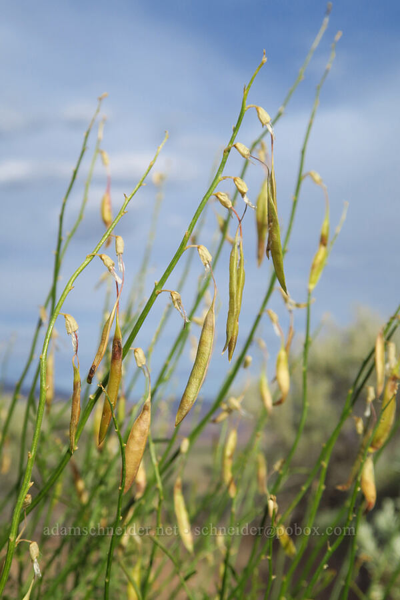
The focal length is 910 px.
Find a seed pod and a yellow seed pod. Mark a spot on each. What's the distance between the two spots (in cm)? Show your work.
Seed pod: pixel (199, 364), depth ≈ 19.3 cm
Yellow seed pod: pixel (137, 444), depth ≈ 20.3 cm
Gap in the image plane ≈ 2.3 cm
Depth gap = 20.3 − 19.3 = 1.0 cm
Straight-line distance = √(gap in the image plane² + depth gap²) = √(2.3² + 1.0²) = 2.5 cm
